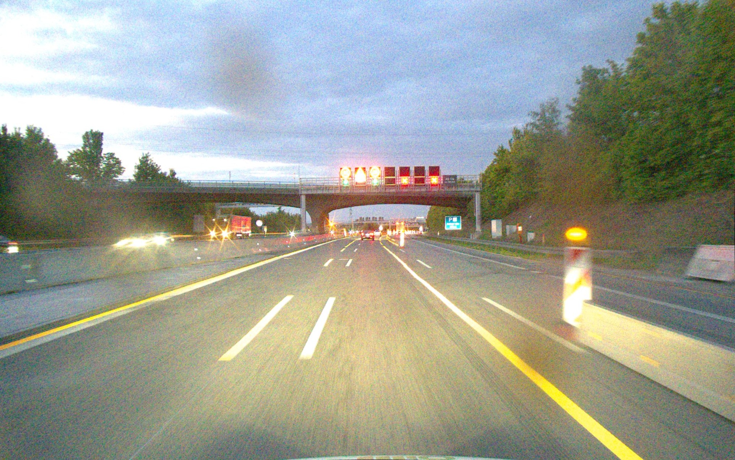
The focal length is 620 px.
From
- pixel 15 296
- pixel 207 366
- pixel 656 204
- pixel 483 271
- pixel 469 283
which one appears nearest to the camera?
pixel 207 366

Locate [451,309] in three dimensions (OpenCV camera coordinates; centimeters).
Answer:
(151, 153, 1187)

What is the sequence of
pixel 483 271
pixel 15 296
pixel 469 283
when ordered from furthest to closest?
pixel 483 271 → pixel 469 283 → pixel 15 296

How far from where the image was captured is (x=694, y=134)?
3553 centimetres

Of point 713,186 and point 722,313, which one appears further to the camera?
point 713,186

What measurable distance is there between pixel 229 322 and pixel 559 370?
5466 millimetres

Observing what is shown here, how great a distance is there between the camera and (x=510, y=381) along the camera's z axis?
20.8ft

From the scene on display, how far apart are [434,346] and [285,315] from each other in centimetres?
368

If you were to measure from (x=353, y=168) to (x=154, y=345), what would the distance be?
67540mm

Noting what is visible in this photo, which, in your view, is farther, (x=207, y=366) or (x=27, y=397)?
(x=207, y=366)

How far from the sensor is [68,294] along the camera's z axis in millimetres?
13380

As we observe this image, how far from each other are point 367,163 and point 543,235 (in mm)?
34057

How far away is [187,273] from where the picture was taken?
2008cm

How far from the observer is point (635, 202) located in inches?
1551

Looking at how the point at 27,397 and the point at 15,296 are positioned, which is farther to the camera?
the point at 15,296

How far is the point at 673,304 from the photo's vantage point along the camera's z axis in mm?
13051

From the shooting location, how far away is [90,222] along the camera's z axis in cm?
7899

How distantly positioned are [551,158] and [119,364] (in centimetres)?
5729

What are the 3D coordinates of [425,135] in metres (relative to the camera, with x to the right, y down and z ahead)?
(6.38, -10.46, 75.18)

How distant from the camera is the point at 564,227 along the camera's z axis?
46.2m

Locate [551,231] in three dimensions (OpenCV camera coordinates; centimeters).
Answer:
(1399, 41, 4864)

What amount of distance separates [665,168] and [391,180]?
42362 mm

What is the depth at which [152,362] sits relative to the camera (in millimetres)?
7037
